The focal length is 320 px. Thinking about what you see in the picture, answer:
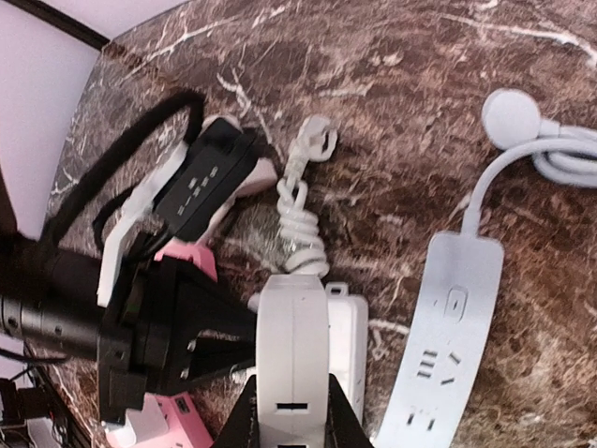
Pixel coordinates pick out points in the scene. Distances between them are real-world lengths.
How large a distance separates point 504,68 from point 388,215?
0.14 m

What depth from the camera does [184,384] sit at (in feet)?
0.49

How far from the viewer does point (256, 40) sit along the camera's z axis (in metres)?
0.31

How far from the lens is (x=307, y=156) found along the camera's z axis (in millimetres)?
230

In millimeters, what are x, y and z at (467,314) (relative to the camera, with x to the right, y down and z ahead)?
(91, 48, 152)

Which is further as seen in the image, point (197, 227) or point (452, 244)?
point (452, 244)

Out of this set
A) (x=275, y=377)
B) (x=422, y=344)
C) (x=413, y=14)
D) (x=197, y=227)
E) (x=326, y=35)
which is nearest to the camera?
(x=275, y=377)

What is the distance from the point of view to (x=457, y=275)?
0.16m

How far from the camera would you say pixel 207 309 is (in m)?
0.14

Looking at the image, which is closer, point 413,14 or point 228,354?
point 228,354

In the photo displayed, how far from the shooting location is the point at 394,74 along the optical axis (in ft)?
0.74

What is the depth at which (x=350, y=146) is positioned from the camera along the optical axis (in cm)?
23.4

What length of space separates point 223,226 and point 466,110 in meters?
0.22

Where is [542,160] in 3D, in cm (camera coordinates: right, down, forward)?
(14.6, -3.8, 15.2)

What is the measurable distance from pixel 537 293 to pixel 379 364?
0.11m

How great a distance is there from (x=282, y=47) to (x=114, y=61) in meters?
0.42

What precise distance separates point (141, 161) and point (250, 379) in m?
0.35

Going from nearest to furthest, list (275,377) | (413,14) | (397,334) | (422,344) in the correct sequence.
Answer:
(275,377) < (422,344) < (397,334) < (413,14)

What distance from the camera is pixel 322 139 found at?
22.3cm

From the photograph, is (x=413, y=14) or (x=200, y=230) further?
(x=413, y=14)

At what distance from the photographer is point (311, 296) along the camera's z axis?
7.6 centimetres

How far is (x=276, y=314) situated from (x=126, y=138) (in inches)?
2.75

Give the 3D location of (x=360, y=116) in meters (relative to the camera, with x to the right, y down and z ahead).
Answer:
(0.048, -0.082, 0.234)
